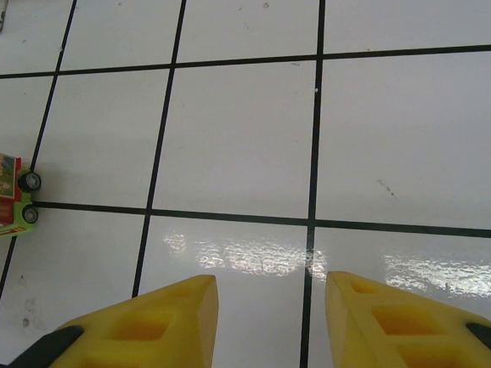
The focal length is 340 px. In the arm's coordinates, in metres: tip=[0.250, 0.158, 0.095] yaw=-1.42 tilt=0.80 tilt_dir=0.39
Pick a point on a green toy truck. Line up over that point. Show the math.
Green toy truck: at (14, 181)
Going straight down, the gripper lands at: (311, 282)
Gap right in the picture ≈ -0.184 m
Gap up in the picture ≈ 0.064 m
Picture right, in the arm's axes = (cos(yaw), sin(yaw)) = (cos(-1.42), sin(-1.42)) = (0.150, -0.989)
Picture up, in the arm's axes = (-sin(yaw), cos(yaw)) = (0.989, 0.150)
Move = gap right * picture right + gap up * picture up = -0.184 * (0.150, -0.989) + 0.064 * (0.989, 0.150) = (0.036, 0.192) m
New position = tip + move = (0.250, 0.158) + (0.036, 0.192) = (0.286, 0.350) m
Distance to move = sqrt(0.036^2 + 0.192^2) = 0.195 m
Lined up to begin with (within 0.02 m)? 0.195 >= 0.02, so no
